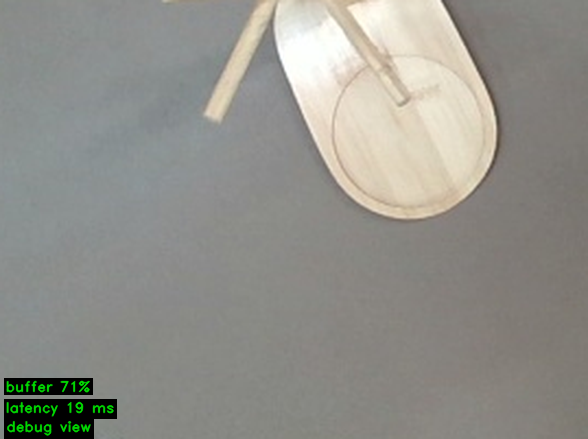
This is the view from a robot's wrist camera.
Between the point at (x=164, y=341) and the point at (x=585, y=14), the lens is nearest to the point at (x=585, y=14).
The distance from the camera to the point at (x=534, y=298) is 0.673 m.
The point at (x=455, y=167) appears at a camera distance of 0.654 m.
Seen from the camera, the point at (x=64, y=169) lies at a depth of 0.717 m.
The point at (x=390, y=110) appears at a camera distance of 0.654 m.
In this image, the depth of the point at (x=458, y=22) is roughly 0.641 m.
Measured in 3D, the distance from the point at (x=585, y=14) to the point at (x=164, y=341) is 0.432 m.
